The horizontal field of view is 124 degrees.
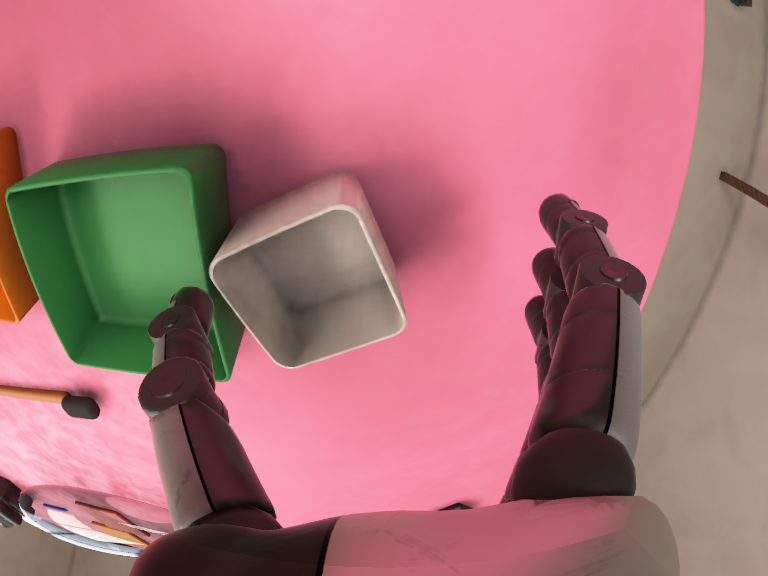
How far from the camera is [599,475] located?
35 mm

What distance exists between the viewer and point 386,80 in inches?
6.17

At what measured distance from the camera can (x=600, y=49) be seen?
0.15 meters

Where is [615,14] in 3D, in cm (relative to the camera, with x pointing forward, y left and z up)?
(13.3, -13.6, 16.0)

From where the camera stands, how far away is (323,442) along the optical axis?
325 millimetres

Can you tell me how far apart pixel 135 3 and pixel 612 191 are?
31.0 centimetres

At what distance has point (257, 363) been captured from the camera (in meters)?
0.26

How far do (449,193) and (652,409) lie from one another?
2508 millimetres

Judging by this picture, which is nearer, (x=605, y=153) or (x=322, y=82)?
(x=322, y=82)

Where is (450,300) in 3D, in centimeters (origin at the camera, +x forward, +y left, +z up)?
(23.8, -4.5, -0.8)

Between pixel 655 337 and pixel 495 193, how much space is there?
6.243 ft

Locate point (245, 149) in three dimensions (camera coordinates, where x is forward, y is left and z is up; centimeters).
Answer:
(16.9, 7.3, 7.3)

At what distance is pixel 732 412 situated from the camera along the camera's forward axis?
1.12 meters

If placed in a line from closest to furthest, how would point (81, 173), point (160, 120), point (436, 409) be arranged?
point (81, 173) < point (160, 120) < point (436, 409)

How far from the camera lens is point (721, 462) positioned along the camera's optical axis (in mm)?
1129

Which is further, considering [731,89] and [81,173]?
[731,89]

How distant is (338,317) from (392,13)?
167 mm

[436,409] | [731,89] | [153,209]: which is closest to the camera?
[153,209]

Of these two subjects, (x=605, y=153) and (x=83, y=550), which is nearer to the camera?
(x=605, y=153)

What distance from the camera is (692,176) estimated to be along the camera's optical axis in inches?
38.57

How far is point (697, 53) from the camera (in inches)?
5.51

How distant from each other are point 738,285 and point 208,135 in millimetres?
2063

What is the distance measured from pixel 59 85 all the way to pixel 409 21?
0.21 m
